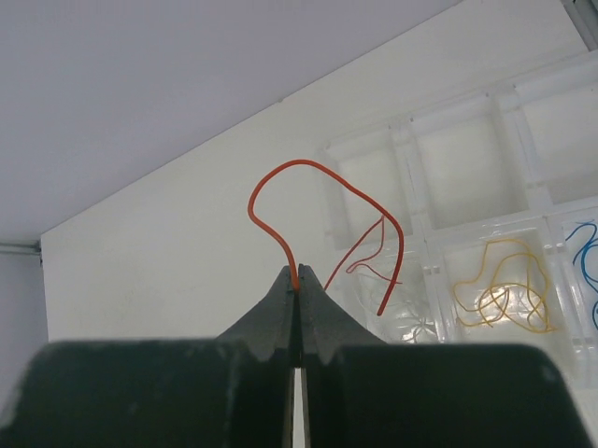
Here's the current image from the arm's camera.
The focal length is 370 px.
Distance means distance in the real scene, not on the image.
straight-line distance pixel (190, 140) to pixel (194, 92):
0.130 m
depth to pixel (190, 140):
0.668 m
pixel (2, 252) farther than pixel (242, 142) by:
0.205 m
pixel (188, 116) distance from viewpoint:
0.603 m
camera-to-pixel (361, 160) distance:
0.545 m
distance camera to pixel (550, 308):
0.412 m
